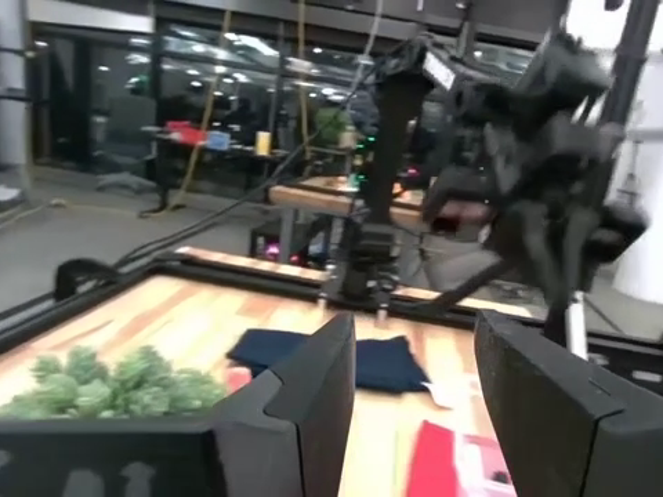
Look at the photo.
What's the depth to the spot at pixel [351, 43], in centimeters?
Looks like 426.2cm.
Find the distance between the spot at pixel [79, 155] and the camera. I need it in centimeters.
It's 470.7cm away.
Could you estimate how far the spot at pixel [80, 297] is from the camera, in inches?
It's 26.3in away.
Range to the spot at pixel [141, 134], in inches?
176.7in from the camera.
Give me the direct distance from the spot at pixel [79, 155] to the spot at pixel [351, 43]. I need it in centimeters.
The distance is about 292.7cm.
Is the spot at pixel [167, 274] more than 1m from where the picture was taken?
Nope
